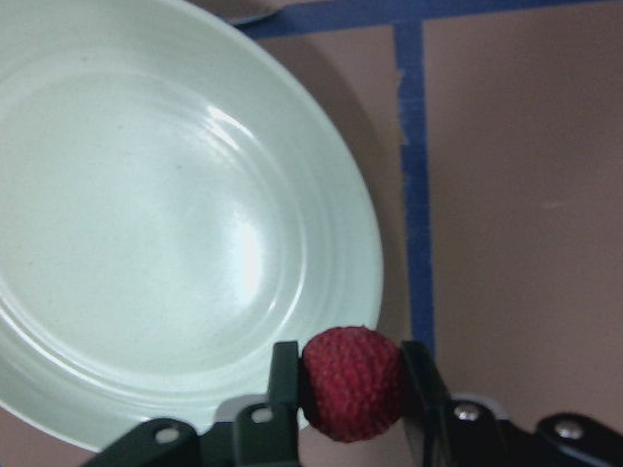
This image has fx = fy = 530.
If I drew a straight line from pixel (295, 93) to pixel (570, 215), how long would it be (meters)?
That's roughly 0.114 metres.
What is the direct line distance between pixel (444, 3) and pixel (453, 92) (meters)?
They're about 0.029 metres apart.
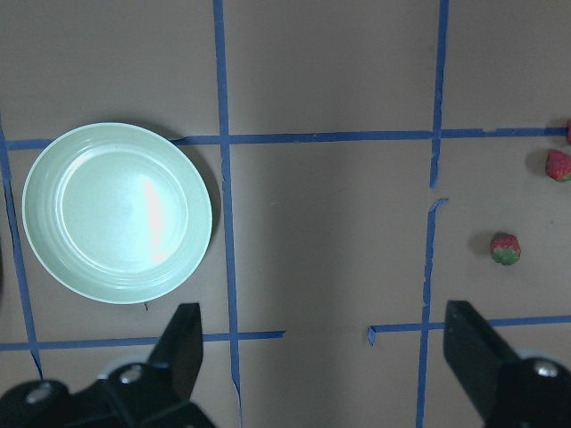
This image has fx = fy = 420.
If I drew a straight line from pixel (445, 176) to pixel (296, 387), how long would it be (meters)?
That's roughly 0.320 metres.
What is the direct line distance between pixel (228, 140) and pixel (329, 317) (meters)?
They're about 0.245 metres apart.
